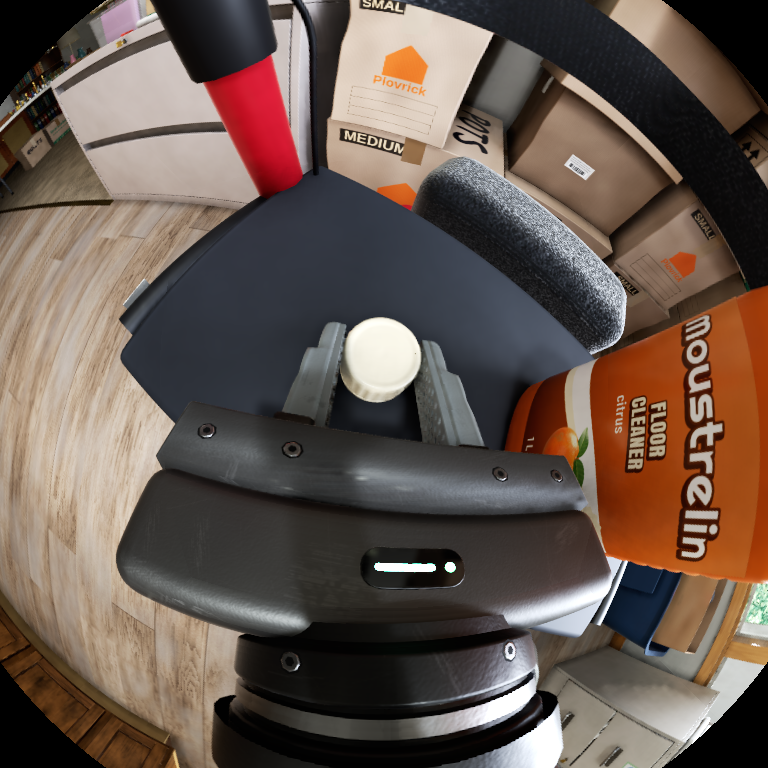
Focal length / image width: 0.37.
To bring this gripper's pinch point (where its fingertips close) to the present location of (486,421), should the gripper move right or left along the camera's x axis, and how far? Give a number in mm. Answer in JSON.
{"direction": "right", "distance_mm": 66}

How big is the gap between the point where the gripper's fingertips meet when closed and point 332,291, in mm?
52

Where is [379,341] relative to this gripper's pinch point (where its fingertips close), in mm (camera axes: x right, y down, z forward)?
(0, -1, -16)

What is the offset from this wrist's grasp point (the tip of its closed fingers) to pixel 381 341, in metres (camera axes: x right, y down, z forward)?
(0.001, -0.001, -0.015)

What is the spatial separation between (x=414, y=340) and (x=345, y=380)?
41mm

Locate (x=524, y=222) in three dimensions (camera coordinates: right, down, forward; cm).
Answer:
(16.1, -18.6, 26.4)

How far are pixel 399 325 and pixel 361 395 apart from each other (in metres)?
0.041

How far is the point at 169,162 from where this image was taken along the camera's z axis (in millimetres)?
548

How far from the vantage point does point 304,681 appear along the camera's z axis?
2.2 cm

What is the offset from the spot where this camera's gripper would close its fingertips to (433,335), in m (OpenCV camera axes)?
(0.033, -0.011, 0.024)

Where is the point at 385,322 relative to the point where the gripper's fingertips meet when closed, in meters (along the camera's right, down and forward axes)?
(0.003, -0.011, -0.013)

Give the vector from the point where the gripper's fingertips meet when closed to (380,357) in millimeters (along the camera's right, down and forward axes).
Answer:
(0, 7, -17)

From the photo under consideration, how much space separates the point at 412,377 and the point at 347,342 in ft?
0.114

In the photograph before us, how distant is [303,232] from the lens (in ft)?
0.577

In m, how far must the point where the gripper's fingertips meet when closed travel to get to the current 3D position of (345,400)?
0.035

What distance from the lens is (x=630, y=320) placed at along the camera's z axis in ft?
2.498

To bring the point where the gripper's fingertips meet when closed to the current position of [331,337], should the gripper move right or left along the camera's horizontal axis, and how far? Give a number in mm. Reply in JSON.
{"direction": "left", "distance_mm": 22}

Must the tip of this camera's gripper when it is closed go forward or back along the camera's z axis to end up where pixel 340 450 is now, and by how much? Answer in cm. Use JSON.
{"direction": "back", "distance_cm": 9.0}

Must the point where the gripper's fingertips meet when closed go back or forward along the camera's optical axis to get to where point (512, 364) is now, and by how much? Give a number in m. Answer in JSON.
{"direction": "forward", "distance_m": 0.030}

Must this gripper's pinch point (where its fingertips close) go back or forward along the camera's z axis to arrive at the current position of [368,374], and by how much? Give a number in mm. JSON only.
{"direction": "back", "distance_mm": 20}
